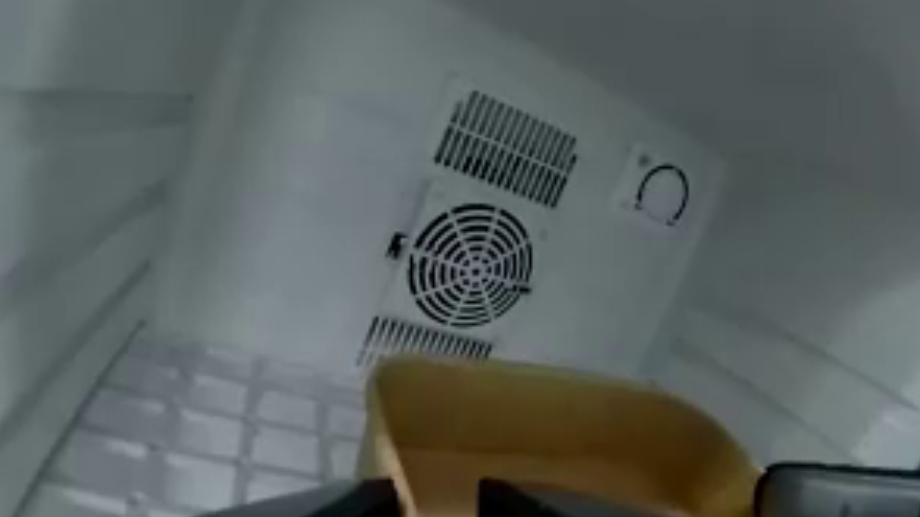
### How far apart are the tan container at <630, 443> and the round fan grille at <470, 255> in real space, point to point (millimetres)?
142 millimetres

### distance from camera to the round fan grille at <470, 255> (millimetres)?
278 millimetres

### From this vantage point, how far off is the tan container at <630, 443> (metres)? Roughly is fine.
0.17 metres

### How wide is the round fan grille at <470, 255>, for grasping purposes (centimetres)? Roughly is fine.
8 centimetres

